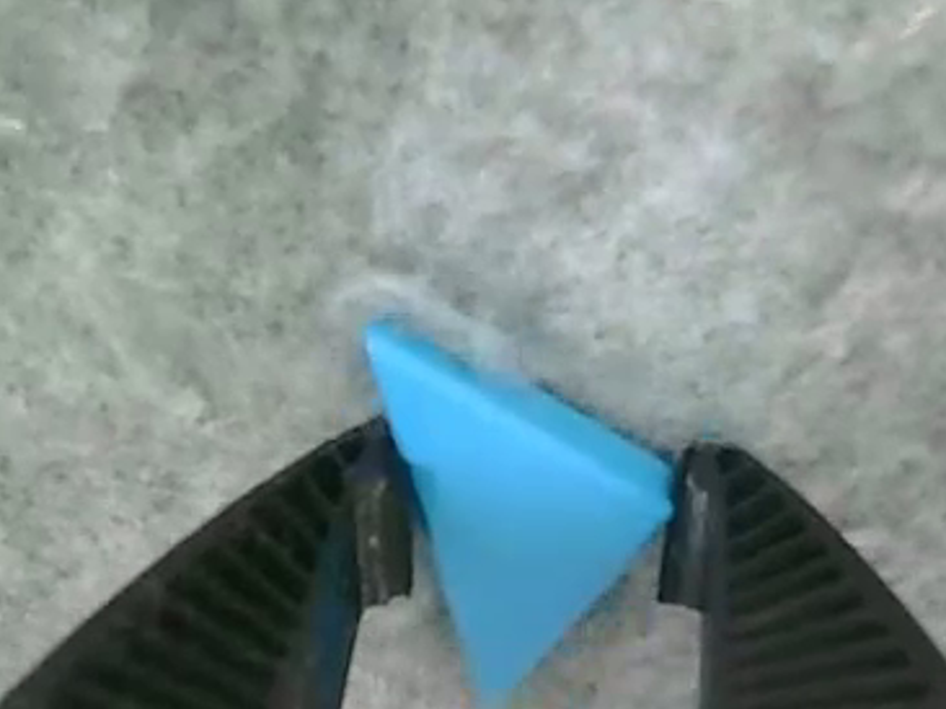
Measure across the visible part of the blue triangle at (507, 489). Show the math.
Physical size: about 2.3 cm
Edge pixels: (423, 518), (638, 445)
Size in the image = sqrt((638 - 423)^2 + (518 - 445)^2) = 227 px
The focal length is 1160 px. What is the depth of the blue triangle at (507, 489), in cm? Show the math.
Distance from the camera = focal length * physical size / size in the image = 1160 * 2.3 / 227 = 11.8 cm
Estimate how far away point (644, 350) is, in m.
0.113
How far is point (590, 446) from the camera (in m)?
0.111
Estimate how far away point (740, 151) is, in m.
0.103
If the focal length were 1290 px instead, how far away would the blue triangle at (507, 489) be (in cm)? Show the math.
Distance from the camera = focal length * physical size / size in the image = 1290 * 2.3 / 227 = 13.1 cm
